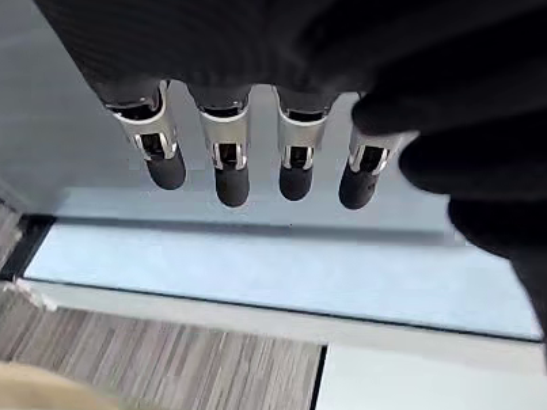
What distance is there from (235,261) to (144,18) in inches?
24.92

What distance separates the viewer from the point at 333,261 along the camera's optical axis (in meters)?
0.61

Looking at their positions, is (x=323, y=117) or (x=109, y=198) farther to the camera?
(x=109, y=198)

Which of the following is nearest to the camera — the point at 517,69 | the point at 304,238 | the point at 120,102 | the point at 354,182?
the point at 517,69

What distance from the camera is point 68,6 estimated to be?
7.8 cm

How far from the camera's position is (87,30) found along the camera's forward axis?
0.08 m

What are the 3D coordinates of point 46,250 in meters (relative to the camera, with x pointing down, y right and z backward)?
(0.093, -0.447, -0.848)

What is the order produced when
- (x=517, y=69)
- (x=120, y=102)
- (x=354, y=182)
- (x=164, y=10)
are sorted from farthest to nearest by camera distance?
1. (x=354, y=182)
2. (x=120, y=102)
3. (x=164, y=10)
4. (x=517, y=69)

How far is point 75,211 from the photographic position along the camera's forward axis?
0.88m

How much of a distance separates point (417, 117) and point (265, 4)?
0.03m

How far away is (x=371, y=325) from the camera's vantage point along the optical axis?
0.55 meters

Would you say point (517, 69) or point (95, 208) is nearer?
point (517, 69)

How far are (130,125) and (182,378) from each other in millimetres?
1184

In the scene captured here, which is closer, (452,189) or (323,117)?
(452,189)

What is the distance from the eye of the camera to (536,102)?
0.05 meters

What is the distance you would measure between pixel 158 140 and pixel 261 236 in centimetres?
55.3

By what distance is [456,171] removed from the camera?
2.52 inches

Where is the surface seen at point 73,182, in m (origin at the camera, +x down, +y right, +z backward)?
(-0.039, -0.371, -0.808)

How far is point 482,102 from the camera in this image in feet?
0.18

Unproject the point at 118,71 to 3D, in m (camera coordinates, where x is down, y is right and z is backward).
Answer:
(-0.029, -0.033, -0.095)

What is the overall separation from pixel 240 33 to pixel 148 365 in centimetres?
111.2

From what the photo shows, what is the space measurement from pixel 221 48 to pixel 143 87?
3.2cm

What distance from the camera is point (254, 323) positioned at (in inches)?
27.81
